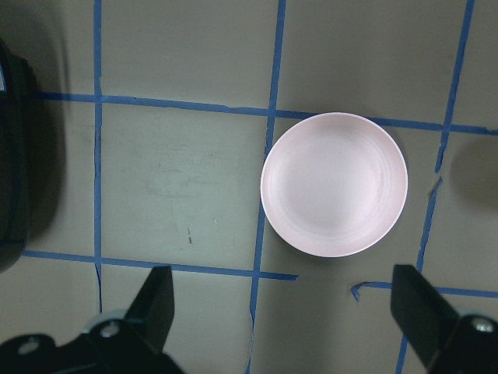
(1) Work out how far left or right the plate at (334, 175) is from the claw. (in mm)
Solution: right: 91mm
(2) how far till the fingertips are even with the plate
(in mm)
Solution: 354mm
